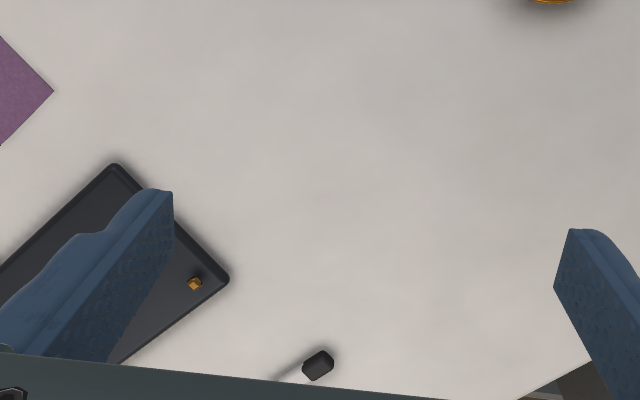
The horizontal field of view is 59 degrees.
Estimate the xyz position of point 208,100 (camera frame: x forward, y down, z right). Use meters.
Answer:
(0.309, -0.054, -0.061)

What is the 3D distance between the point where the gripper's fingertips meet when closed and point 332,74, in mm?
155

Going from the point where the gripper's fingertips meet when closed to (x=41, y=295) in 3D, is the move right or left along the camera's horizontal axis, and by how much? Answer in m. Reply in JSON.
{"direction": "left", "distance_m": 0.067}

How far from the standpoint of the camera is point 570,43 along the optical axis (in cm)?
28.0

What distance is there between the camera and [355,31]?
287 millimetres

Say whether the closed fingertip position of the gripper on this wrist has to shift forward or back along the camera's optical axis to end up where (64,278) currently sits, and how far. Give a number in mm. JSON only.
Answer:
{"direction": "back", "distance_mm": 47}

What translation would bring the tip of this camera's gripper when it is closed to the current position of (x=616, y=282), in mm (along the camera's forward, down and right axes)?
(-32, 8, 56)

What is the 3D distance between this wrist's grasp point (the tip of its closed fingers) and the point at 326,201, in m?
0.16

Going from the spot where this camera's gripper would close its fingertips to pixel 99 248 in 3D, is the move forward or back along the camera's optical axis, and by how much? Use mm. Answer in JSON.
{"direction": "back", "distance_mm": 36}

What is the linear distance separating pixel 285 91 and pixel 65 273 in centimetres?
20.2

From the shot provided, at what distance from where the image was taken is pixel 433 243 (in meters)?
0.33

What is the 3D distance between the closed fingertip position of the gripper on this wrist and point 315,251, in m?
0.18

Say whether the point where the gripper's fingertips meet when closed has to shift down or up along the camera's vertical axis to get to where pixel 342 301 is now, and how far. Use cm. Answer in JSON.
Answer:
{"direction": "down", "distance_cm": 5.2}

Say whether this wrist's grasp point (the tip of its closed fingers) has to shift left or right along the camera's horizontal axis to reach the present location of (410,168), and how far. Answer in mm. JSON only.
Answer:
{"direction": "right", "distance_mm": 37}

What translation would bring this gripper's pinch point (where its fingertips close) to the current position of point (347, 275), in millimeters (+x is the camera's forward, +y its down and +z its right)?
(180, 35, 4)

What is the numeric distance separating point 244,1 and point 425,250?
170mm

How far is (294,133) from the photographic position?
311 millimetres

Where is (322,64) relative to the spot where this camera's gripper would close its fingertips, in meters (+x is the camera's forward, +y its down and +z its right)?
(0.132, -0.082, -0.012)

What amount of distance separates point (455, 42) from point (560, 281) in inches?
6.38

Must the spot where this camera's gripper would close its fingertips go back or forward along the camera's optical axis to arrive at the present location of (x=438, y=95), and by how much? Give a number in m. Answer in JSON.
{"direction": "forward", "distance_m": 0.133}
